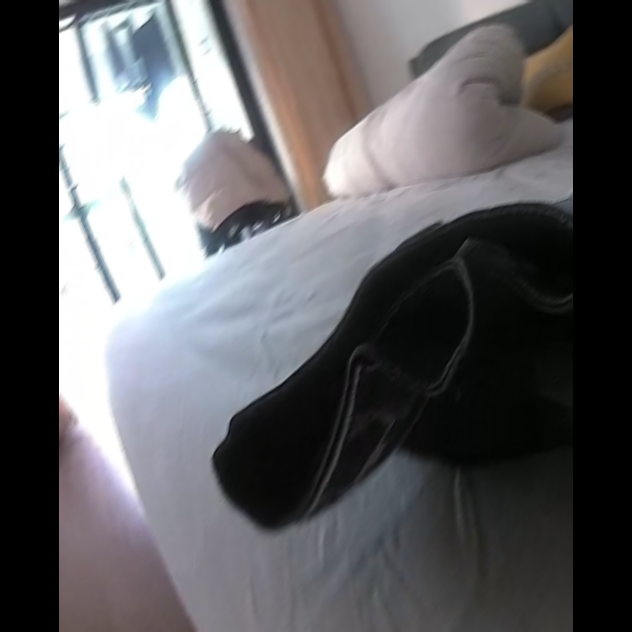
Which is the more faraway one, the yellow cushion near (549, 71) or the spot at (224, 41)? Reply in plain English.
My answer is the spot at (224, 41).
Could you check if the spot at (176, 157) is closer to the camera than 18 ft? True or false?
True
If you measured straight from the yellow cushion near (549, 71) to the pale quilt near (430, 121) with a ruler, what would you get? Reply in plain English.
I'd say 2.6 ft.
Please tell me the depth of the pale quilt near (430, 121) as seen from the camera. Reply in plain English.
Roughly 4.4 ft from the viewpoint.
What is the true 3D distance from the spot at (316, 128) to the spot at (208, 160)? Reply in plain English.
Around 3.7 ft, point to point.
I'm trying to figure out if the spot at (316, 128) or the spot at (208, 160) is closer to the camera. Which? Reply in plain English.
That would be the spot at (208, 160).
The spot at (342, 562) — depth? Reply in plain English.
About 0.7 ft.
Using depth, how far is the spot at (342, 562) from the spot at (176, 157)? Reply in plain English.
Around 11.9 ft.
